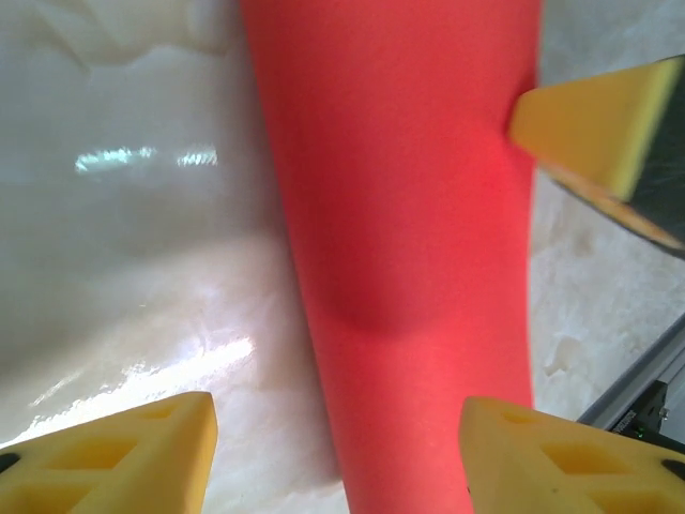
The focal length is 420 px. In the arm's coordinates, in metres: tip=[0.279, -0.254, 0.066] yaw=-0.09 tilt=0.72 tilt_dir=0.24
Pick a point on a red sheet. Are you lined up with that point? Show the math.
Red sheet: pixel (396, 236)
Where the gripper would land if lowered vertically: (231, 337)
Gap right in the picture ≈ 0.030 m
Gap up in the picture ≈ 0.035 m
Picture right, in the arm's axes = (cos(yaw), sin(yaw)) = (cos(-0.09), sin(-0.09)) = (0.996, -0.090)
Picture up, in the arm's axes = (-sin(yaw), cos(yaw)) = (0.090, 0.996)
Move = gap right × picture right + gap up × picture up = 0.030 × (0.996, -0.090) + 0.035 × (0.090, 0.996) = (0.033, 0.032) m
Target = tip + move = (0.279, -0.254) + (0.033, 0.032) = (0.312, -0.222) m
Length of the move = √(0.033² + 0.032²) = 0.046 m
Lined up (within 0.02 m)? 0.046 ≥ 0.02, so no
